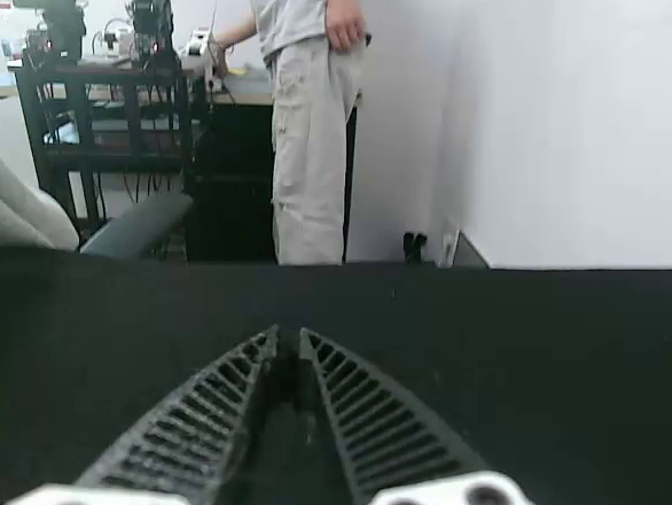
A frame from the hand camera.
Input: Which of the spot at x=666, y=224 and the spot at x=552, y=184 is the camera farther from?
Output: spot at x=552, y=184
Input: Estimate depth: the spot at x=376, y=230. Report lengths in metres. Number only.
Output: 1.8
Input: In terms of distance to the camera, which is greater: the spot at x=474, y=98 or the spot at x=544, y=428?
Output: spot at x=474, y=98
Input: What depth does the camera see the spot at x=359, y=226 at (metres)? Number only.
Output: 1.8
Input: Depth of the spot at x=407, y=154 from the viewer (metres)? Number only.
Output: 1.7
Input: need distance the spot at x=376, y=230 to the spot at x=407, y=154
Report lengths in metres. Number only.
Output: 0.3
